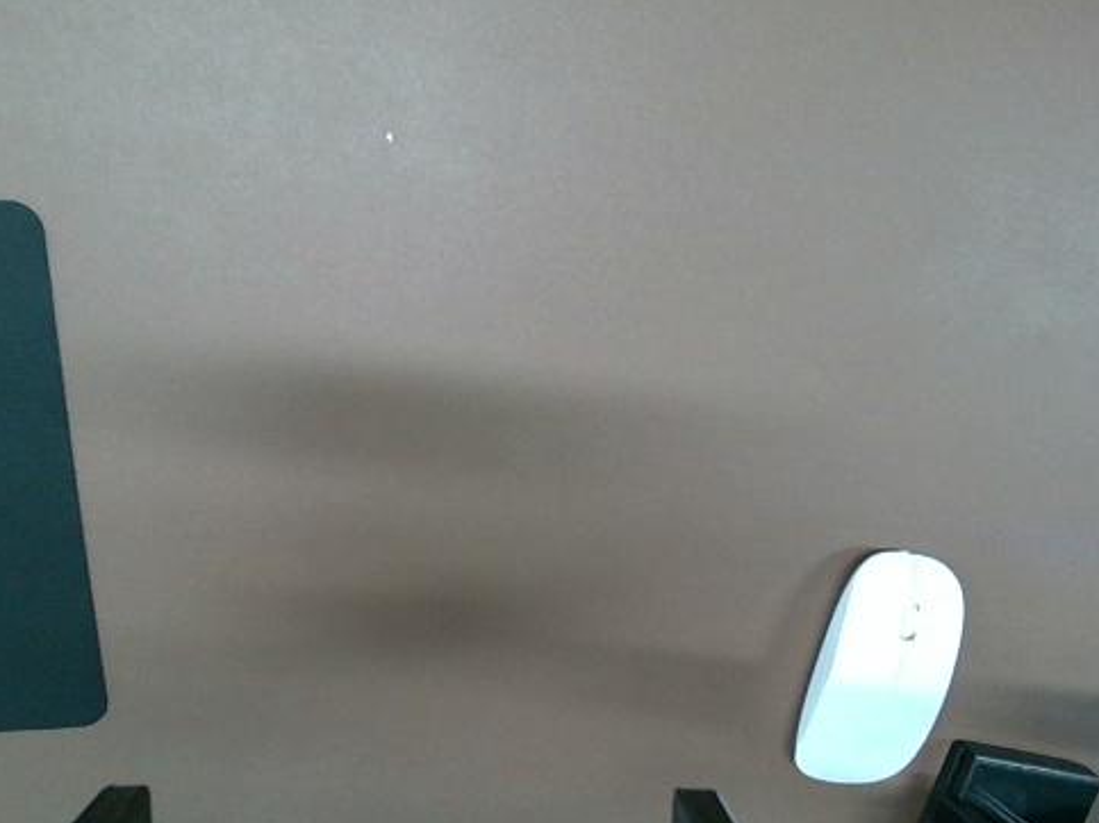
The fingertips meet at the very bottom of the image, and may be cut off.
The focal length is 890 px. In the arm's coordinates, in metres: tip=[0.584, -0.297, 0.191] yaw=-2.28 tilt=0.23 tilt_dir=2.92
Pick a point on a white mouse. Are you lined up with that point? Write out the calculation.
White mouse: pixel (895, 635)
Going straight down, the gripper lands at: (387, 491)
Offset right in the image ≈ 0.210 m
Offset up in the image ≈ -0.069 m
Image right, in the arm's axes = (cos(yaw), sin(yaw)) = (cos(-2.28), sin(-2.28)) = (-0.651, -0.759)
Image up, in the arm's axes = (-sin(yaw), cos(yaw)) = (0.759, -0.651)
Move = offset right · image right + offset up · image up = 0.210 · (-0.651, -0.759) + (-0.069) · (0.759, -0.651) = (-0.189, -0.114) m
New position = tip + move = (0.584, -0.297) + (-0.189, -0.114) = (0.395, -0.411) m
Distance to move = √((-0.189)² + (-0.114)²) = 0.221 m
Lined up (within 0.02 m)? 0.221 ≥ 0.02, so no
